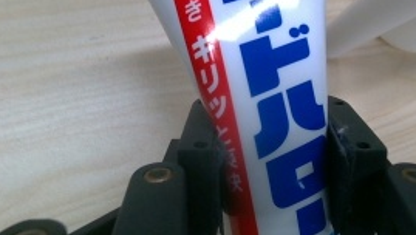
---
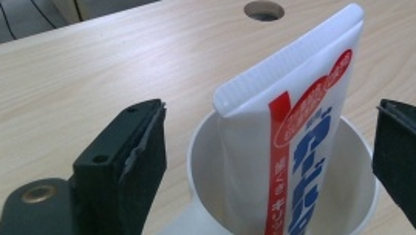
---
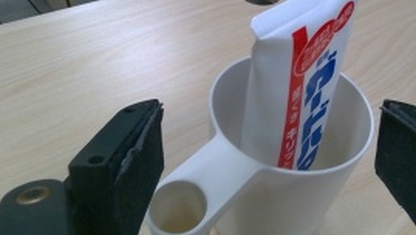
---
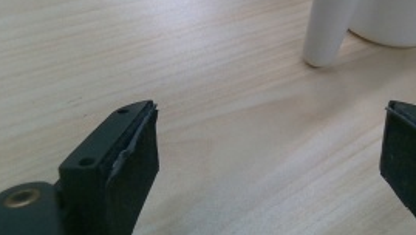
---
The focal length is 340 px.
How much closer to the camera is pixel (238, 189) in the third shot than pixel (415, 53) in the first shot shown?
7.1 cm
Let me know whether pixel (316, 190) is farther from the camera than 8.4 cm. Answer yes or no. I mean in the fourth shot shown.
yes
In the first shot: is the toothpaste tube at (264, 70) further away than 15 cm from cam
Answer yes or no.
no
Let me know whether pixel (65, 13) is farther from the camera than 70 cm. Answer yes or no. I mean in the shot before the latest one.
no
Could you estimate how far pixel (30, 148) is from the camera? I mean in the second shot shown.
about 25.9 cm
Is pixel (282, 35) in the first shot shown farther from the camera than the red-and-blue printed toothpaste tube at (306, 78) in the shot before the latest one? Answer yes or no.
no
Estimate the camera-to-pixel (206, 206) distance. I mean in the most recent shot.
about 13.0 cm
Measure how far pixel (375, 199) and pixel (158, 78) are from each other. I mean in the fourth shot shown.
about 11.1 cm
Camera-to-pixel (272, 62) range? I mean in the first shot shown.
about 7.8 cm
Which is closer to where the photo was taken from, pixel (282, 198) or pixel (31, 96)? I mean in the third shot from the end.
pixel (282, 198)
